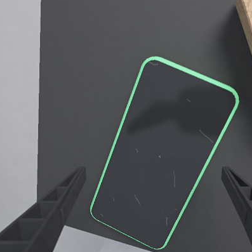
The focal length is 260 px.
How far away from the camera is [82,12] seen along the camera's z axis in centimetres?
18.7

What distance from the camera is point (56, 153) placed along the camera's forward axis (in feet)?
0.752

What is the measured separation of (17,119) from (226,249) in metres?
1.079

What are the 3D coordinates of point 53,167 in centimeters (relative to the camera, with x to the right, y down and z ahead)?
(-6.2, 3.6, 23.4)

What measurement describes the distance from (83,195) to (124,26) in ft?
0.475

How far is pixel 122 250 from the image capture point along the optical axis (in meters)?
0.542

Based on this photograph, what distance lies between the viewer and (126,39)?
18.2cm

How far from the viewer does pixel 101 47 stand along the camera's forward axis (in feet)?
0.622

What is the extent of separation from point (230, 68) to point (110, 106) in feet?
0.302

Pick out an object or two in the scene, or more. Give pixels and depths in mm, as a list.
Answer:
- phone (161,150): 188 mm

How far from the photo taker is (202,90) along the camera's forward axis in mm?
166

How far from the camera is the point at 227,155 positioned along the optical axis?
18.1 cm

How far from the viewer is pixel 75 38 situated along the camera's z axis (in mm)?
194

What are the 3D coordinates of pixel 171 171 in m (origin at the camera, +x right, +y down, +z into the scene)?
(0.034, 0.034, 0.190)
